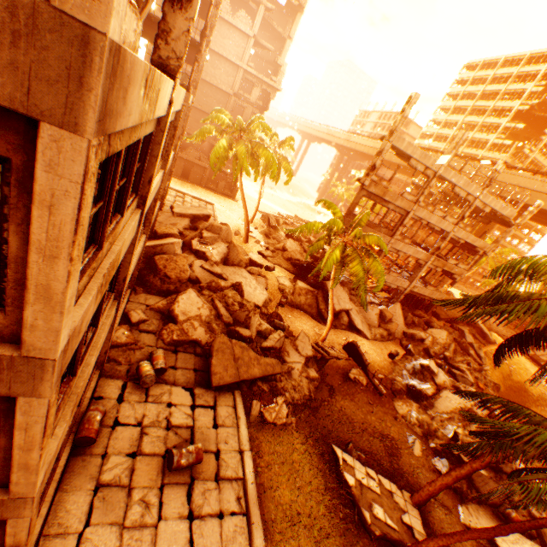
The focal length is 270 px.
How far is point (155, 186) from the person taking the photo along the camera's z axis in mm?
9336

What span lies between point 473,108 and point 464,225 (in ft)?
173

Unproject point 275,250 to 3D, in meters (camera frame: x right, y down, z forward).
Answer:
(0.22, -2.30, 27.77)

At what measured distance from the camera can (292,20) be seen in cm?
3834

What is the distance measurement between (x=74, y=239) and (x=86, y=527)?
7988 mm

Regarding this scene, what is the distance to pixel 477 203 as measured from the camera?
22453 millimetres

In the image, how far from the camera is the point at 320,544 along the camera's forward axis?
850cm

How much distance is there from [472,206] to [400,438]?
18.8 metres

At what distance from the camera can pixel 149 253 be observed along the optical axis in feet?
48.6

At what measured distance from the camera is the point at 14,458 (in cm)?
361

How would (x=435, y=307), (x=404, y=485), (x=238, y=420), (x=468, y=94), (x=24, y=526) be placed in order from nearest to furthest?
(x=24, y=526), (x=238, y=420), (x=404, y=485), (x=435, y=307), (x=468, y=94)

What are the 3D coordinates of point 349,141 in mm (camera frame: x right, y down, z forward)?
(18949, -32711, 67750)

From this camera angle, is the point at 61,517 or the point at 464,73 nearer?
the point at 61,517

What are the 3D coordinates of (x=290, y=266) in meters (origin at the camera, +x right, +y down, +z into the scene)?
(1.59, -0.69, 26.11)

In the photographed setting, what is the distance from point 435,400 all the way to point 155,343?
16.9 m

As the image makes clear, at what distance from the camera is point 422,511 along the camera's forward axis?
1139cm

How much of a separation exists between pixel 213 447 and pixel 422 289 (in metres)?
24.0

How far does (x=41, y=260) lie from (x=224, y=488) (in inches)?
355

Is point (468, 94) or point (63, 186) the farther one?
point (468, 94)

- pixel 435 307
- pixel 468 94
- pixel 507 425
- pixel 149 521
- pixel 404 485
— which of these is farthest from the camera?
pixel 468 94

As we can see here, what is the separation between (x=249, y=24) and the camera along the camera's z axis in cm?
3098

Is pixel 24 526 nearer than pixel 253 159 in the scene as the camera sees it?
Yes

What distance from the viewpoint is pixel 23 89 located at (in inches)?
70.4
